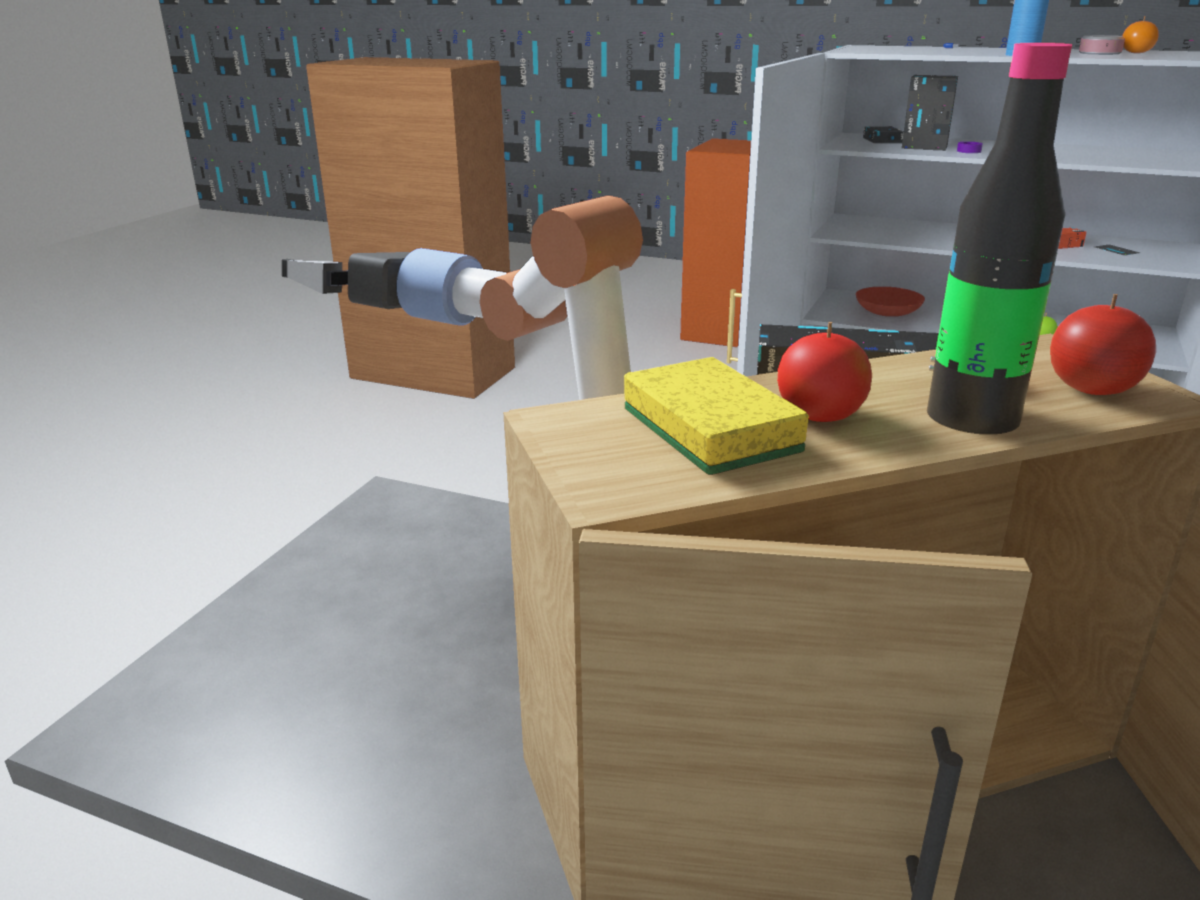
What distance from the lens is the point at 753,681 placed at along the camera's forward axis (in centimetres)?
51.9

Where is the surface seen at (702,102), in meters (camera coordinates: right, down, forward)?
(0.458, -1.551, 4.164)

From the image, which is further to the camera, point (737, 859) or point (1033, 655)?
point (1033, 655)

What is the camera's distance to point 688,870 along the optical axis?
0.594 m

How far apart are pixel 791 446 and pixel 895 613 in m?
0.132

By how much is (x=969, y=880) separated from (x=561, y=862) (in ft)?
0.972

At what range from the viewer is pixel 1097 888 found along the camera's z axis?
0.668 m

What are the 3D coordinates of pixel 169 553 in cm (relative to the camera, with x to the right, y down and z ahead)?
(-102.7, 24.7, 222.4)

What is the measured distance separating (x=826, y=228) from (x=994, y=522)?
66.24 inches

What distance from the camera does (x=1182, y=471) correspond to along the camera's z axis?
671mm

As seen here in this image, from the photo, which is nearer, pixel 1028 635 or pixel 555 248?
pixel 555 248

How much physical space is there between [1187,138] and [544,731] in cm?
223.0

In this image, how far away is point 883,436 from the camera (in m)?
0.604

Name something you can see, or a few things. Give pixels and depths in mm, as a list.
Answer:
- sponge (715,414): 573 mm

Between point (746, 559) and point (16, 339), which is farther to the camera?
point (16, 339)

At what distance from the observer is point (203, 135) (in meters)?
5.393

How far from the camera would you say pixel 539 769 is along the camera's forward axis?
71.9 centimetres

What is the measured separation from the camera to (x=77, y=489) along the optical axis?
8.234ft
